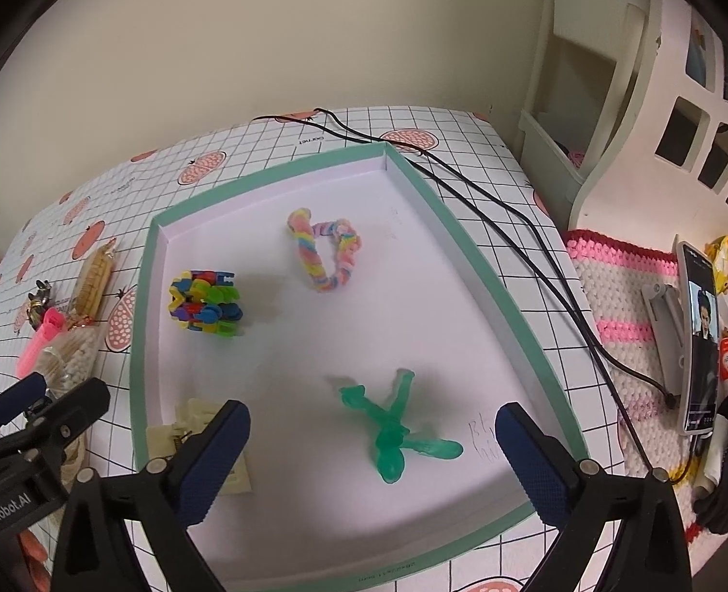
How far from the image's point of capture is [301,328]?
180 millimetres

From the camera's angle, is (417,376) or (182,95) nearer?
(417,376)

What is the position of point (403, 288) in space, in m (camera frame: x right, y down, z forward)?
(0.025, -0.005, 0.193)

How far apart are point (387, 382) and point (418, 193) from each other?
14.8 centimetres

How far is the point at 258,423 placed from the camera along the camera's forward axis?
5.87 inches

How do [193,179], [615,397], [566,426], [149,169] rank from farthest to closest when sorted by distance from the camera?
1. [149,169]
2. [193,179]
3. [615,397]
4. [566,426]

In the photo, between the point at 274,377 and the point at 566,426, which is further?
the point at 274,377

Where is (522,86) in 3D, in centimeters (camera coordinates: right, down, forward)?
(25.2, -34.5, 34.2)

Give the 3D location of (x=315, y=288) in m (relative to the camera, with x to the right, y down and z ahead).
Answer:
(-0.032, -0.005, 0.196)

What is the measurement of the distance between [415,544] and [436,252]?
187 mm

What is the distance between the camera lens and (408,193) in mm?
237

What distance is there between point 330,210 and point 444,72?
32.9 cm

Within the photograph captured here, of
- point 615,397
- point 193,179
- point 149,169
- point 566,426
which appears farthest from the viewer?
point 149,169

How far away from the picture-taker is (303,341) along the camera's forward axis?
175 millimetres

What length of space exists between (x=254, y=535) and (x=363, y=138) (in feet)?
1.234

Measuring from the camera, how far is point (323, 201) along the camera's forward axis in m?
0.245

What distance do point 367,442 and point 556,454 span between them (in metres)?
0.100

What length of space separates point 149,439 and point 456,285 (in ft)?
0.664

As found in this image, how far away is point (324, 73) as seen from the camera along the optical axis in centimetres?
35.7

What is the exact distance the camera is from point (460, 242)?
187 mm

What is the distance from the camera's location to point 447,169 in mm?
273

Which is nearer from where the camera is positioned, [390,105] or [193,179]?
[193,179]

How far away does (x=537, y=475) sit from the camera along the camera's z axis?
0.065 meters
